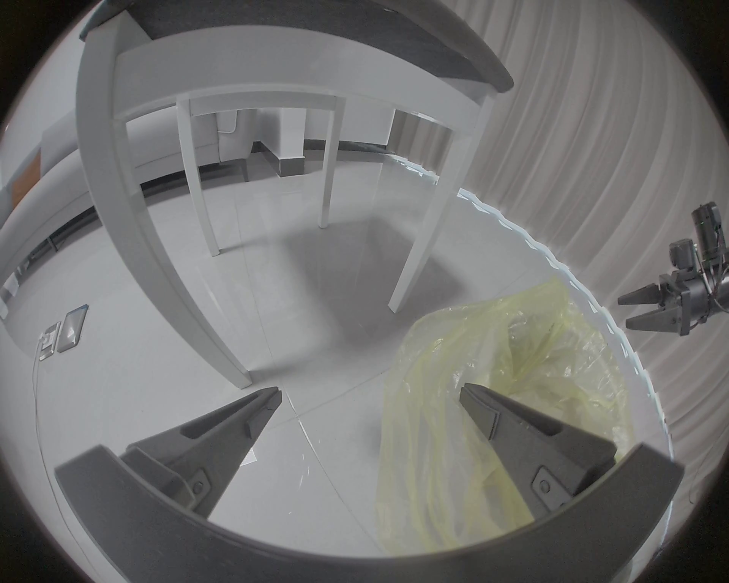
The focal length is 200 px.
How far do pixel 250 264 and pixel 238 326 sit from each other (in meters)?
0.181

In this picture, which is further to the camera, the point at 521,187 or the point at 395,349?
the point at 521,187

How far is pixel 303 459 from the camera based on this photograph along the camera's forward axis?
22.1 cm

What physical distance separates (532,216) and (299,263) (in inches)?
55.60

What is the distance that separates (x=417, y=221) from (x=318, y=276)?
52.9 centimetres

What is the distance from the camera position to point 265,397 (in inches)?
3.11

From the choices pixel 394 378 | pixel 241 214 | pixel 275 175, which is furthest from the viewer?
pixel 275 175

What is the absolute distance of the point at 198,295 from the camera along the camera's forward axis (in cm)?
35.8

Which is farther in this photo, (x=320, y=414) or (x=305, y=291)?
(x=305, y=291)

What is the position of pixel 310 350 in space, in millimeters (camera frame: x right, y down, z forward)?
(-98, 104, 341)

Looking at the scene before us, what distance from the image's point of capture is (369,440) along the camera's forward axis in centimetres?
25.7

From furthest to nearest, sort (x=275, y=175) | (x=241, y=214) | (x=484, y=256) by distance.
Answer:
1. (x=275, y=175)
2. (x=484, y=256)
3. (x=241, y=214)

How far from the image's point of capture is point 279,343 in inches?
13.21

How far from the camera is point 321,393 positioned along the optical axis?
294 mm

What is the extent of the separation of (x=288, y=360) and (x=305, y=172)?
1.046 meters

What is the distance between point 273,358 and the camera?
1.035ft

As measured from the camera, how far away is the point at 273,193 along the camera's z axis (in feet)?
2.425

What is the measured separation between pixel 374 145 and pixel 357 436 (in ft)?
7.367

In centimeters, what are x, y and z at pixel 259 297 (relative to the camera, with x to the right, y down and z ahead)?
(-22.7, 1.0, 39.2)

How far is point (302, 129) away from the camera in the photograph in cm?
77.0

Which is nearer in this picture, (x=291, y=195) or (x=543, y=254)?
(x=291, y=195)

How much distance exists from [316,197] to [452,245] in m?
0.585

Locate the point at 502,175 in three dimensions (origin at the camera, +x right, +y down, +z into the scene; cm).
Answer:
(92.0, -78.4, 103.1)
